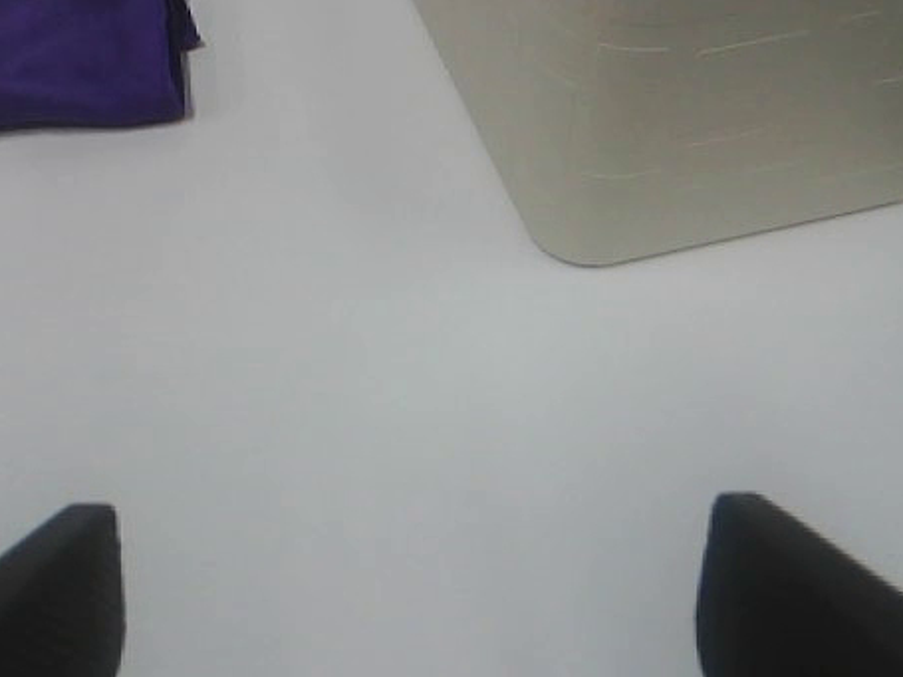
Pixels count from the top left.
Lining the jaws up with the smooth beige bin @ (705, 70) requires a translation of 11.6 cm right and 2.4 cm up.
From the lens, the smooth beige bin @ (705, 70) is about 37.0 cm away.
